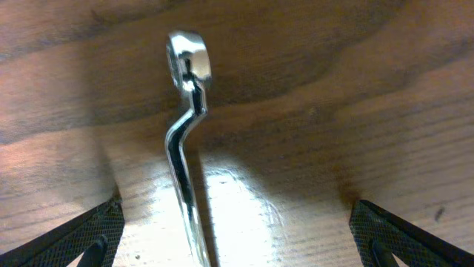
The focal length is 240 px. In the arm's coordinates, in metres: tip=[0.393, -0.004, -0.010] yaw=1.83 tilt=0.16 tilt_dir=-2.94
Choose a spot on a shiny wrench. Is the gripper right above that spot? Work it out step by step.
Shiny wrench: at (175, 141)
Going straight down, the gripper lands at: (234, 217)
Offset right in the picture ≈ -0.020 m
Offset up in the picture ≈ 0.032 m
Picture right, in the arm's axes = (cos(yaw), sin(yaw)) = (cos(1.83), sin(1.83)) = (-0.256, 0.967)
Picture up, in the arm's axes = (-sin(yaw), cos(yaw)) = (-0.967, -0.256)
Move = offset right · picture right + offset up · picture up = -0.020 · (-0.256, 0.967) + 0.032 · (-0.967, -0.256) = (-0.026, -0.028) m
Target = tip + move = (0.393, -0.004) + (-0.026, -0.028) = (0.367, -0.032) m
Distance to move = √((-0.026)² + (-0.028)²) = 0.038 m
Lined up (within 0.02 m)? 0.038 ≥ 0.02, so no
